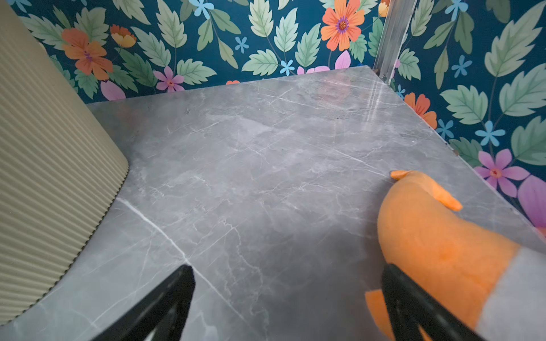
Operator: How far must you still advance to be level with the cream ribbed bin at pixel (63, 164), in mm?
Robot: ~94 millimeters.
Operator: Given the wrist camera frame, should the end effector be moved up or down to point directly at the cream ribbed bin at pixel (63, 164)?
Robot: Up.
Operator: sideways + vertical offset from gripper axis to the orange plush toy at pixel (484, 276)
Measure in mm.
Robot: 100 millimeters right, 1 millimeter down.
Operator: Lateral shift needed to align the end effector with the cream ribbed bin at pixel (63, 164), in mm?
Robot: 203 millimeters left.
